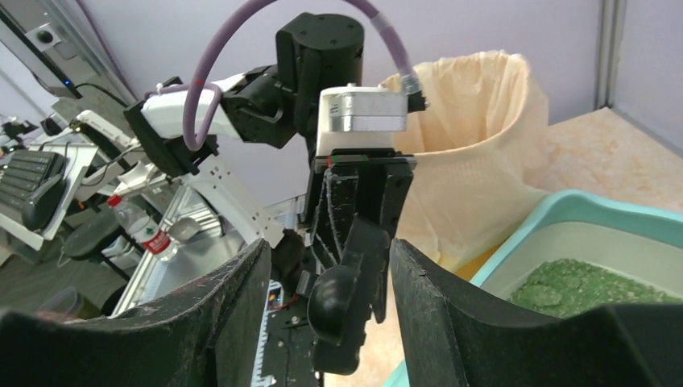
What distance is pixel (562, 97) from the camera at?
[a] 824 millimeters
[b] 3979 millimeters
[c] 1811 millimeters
a

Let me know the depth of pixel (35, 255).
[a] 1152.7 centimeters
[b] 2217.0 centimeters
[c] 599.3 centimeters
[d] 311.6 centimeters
d

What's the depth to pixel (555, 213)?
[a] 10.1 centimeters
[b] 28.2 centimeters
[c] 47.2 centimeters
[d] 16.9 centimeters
c

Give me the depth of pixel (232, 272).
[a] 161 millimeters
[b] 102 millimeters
b

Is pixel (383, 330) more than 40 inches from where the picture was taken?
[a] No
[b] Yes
a

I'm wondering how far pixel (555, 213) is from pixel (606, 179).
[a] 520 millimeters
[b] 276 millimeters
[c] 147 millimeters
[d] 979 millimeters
b

